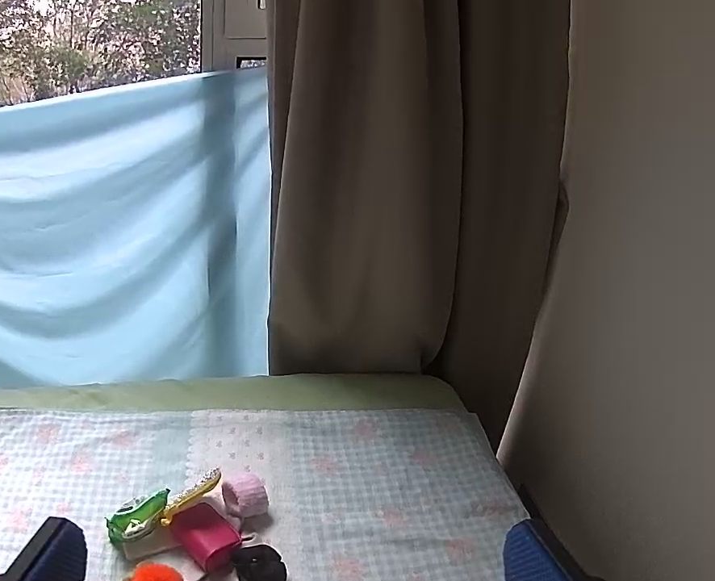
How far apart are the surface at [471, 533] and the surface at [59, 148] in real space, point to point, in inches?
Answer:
Measured in 3D, the distance from the surface at [471, 533] to the surface at [59, 148] is 43.6 in.
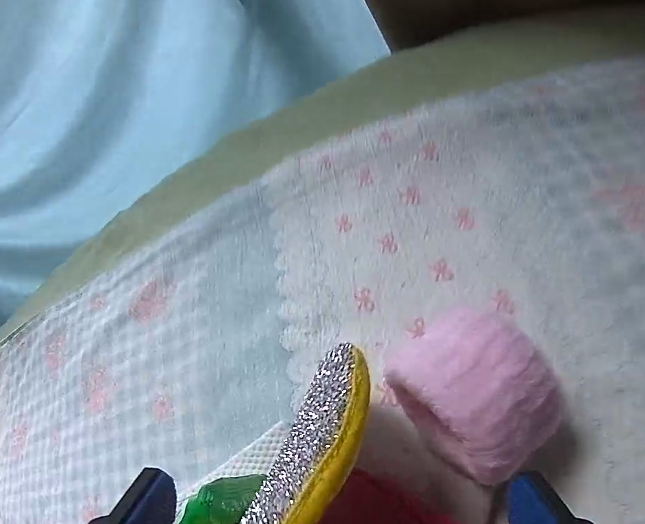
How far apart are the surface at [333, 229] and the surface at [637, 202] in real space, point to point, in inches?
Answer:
Measured in 3D, the distance from the surface at [333, 229] to the surface at [637, 202] is 7.7 in.
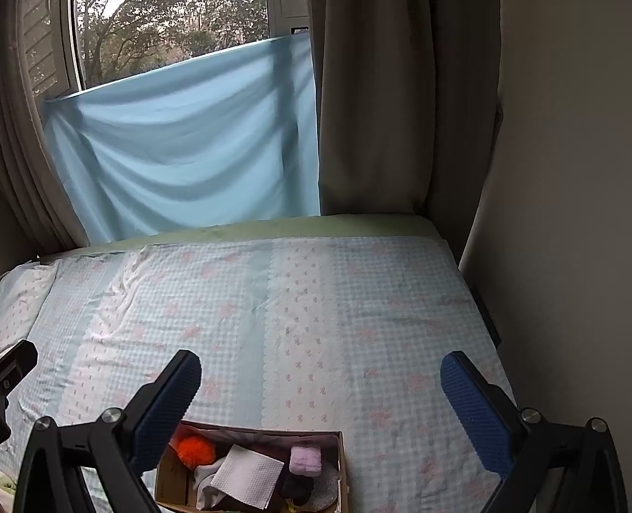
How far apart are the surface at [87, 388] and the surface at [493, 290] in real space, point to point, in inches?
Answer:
Measured in 3D, the distance from the surface at [87, 388] to the surface at [493, 290] is 49.4 in.
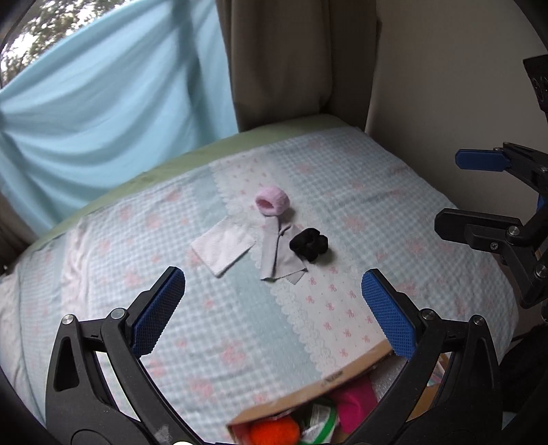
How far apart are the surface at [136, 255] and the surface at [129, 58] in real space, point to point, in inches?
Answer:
Measured in 3D, the distance from the surface at [136, 255] to the surface at [129, 58] is 26.4 in.
